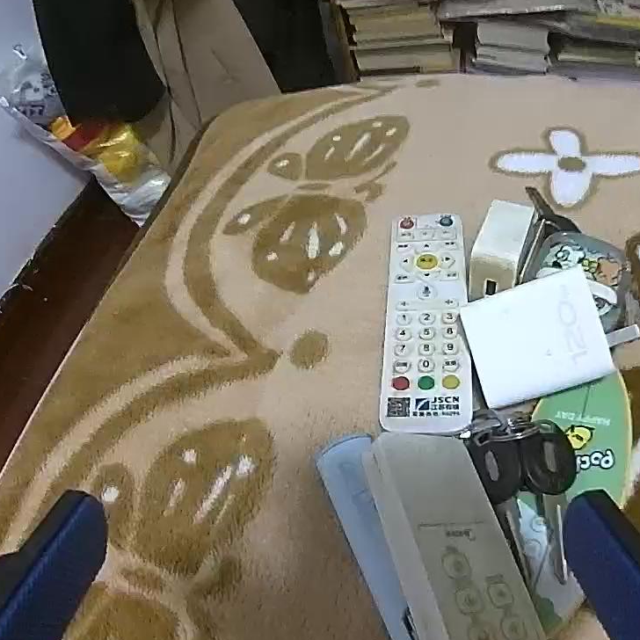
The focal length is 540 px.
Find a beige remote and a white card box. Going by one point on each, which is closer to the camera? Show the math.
Beige remote: at (462, 561), depth ≈ 18.7 cm
White card box: at (541, 339), depth ≈ 23.0 cm
Comparison: 18.7 < 23.0
Answer: beige remote
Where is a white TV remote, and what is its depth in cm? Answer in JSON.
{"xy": [425, 322], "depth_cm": 26.9}
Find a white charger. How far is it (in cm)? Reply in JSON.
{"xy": [502, 247], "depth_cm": 25.4}
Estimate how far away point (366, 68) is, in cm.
103.5
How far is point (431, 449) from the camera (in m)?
0.224
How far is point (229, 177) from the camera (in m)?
0.451
